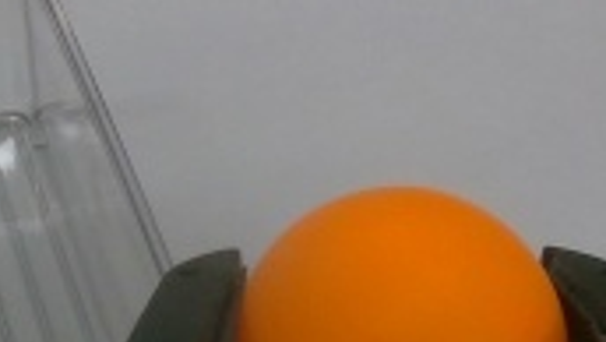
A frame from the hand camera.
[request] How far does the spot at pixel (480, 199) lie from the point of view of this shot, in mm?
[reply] 265 millimeters
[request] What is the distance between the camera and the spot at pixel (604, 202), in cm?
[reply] 28 centimeters
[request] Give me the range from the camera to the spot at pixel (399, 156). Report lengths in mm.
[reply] 268 millimeters
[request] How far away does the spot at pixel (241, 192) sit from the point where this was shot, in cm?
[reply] 25 centimeters
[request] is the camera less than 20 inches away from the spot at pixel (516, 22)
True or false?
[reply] True
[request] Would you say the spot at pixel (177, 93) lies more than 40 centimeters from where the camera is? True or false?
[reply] False
